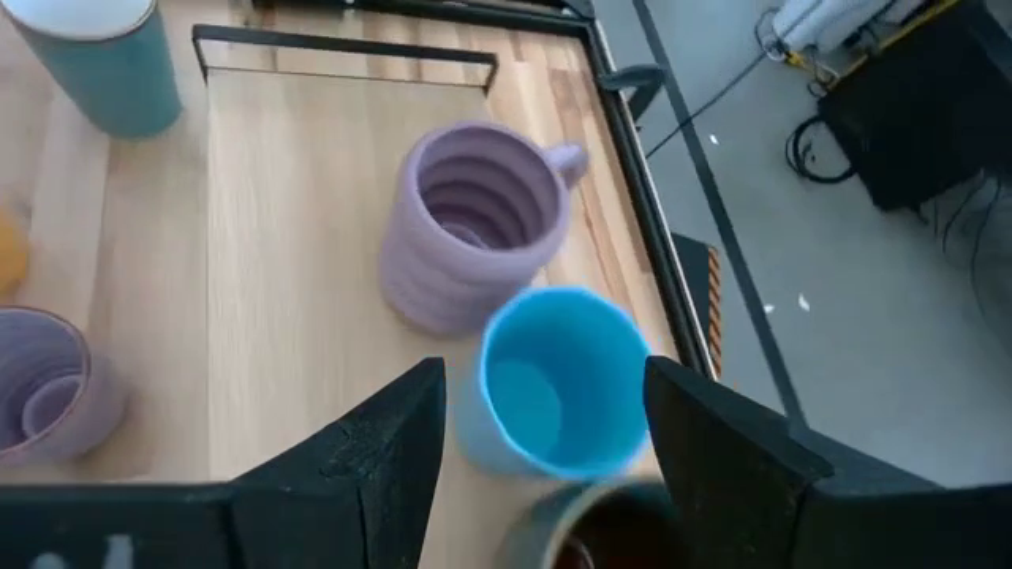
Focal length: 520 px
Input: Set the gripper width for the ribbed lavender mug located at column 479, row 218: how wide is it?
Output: 8.1 cm
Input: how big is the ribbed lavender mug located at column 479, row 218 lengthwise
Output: 11.6 cm
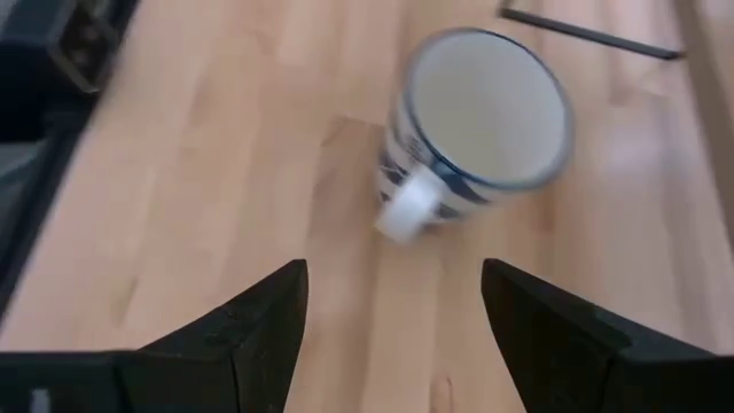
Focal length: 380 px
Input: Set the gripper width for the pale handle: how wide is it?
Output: 1.9 cm
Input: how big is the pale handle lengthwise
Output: 3.5 cm
